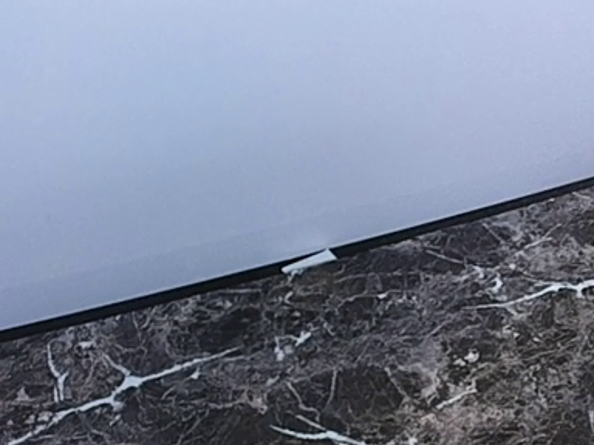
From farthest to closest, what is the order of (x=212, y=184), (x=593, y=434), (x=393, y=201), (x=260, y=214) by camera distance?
(x=393, y=201)
(x=260, y=214)
(x=212, y=184)
(x=593, y=434)

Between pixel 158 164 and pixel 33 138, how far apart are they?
4.59 inches

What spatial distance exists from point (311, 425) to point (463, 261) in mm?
262

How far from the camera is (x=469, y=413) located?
416 mm

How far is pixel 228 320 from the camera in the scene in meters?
0.501

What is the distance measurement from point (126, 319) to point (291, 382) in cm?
17.8

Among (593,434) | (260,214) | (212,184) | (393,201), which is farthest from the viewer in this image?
(393,201)

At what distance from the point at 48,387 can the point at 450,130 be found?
49.5 cm

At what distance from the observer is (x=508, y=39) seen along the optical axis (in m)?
0.533

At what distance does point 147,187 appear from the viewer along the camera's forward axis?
0.478m

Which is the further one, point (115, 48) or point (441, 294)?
point (441, 294)

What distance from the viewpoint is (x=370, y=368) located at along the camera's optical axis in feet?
1.497

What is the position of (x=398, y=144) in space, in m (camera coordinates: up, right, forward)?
(0.084, 0.109, 0.562)

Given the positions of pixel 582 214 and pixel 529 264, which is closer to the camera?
pixel 529 264

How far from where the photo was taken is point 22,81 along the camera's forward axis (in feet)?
1.234

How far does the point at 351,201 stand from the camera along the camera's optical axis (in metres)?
0.585

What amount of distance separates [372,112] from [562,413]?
1.118 feet

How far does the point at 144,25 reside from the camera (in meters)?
0.392

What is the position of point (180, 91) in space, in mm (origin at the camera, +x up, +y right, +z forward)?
(112, -99, 437)

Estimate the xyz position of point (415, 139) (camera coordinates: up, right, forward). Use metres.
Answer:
(0.090, 0.129, 0.566)

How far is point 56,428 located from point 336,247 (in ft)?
1.182

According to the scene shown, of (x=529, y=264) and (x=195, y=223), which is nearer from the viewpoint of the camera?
(x=195, y=223)

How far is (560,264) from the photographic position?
0.563 m
